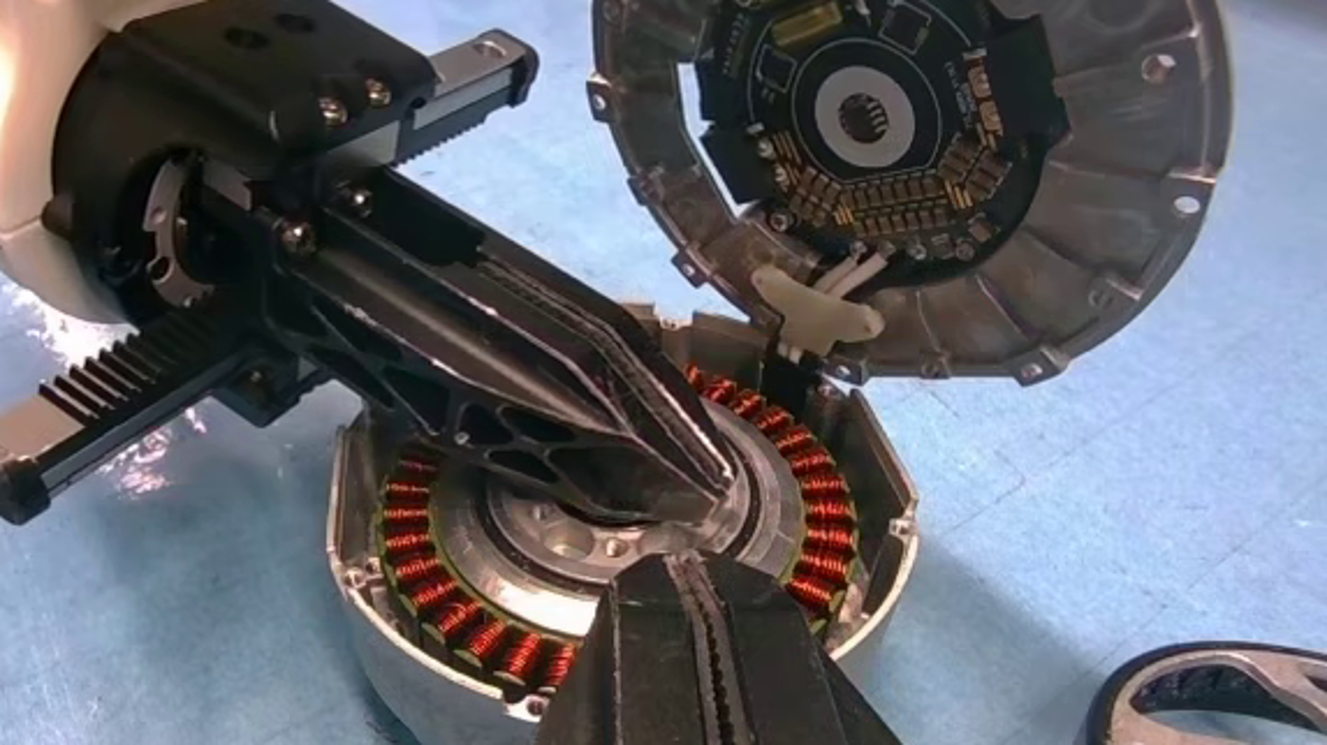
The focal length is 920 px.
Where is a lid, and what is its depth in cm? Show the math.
Location: (943, 160)
Edge pixels: (619, 145), (1226, 145)
Size in the image = 1226 − 619 = 607 px
Physical size ≈ 9.0 cm
Distance from the camera = focal length × physical size ÷ size in the image = 920 × 9.0 ÷ 607 = 13.6 cm
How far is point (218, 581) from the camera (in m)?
0.174
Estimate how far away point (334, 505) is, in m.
0.142
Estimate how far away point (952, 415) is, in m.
0.211
